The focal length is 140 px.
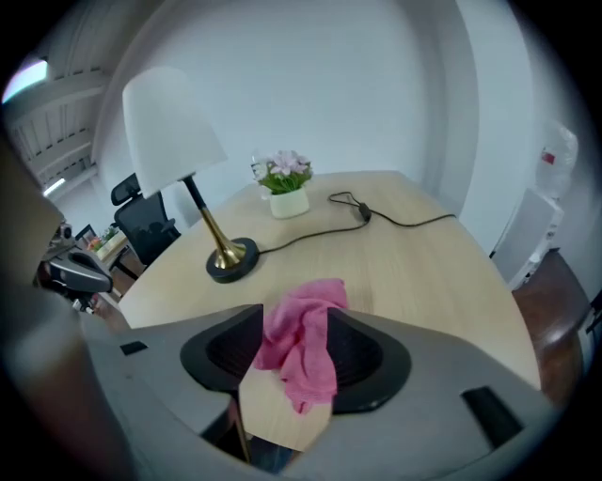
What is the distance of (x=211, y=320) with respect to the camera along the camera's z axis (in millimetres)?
61

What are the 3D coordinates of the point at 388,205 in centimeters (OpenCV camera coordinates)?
(29.1, -10.7, 40.4)

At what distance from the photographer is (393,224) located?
12.87 inches

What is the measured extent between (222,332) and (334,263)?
24.2cm

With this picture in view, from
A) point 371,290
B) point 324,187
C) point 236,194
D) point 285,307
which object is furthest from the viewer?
point 236,194

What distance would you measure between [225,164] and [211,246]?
0.832 metres

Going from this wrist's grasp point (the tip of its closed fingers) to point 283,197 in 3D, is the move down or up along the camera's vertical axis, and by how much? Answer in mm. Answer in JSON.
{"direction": "up", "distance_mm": 175}

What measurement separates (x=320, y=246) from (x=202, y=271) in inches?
11.89

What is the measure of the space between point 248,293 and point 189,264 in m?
0.249

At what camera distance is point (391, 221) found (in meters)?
0.334

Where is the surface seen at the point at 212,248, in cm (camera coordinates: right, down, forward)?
(-26.1, 3.1, 39.5)

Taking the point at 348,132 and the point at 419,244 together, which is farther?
the point at 348,132

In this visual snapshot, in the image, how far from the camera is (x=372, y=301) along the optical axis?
0.637 ft

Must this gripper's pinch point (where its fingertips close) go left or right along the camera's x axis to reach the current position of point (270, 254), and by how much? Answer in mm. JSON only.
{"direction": "left", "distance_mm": 57}

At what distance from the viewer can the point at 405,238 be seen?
0.915 ft

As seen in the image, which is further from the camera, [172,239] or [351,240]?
[172,239]

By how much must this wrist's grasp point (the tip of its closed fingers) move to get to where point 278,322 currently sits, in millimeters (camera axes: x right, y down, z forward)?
(-14, 44, 42)

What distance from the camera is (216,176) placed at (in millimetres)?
1007

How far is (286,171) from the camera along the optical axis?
13.13 inches

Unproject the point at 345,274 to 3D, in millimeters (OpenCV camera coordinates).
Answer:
(87, 66, 245)

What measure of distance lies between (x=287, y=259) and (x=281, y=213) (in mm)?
186

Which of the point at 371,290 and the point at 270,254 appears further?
the point at 270,254

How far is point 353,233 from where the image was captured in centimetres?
33.0

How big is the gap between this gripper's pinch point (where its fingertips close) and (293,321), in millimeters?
64

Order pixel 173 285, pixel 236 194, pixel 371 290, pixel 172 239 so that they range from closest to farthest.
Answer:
1. pixel 371 290
2. pixel 173 285
3. pixel 236 194
4. pixel 172 239

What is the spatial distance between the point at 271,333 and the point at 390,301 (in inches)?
7.09

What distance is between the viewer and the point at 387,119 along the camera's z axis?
55.3 cm
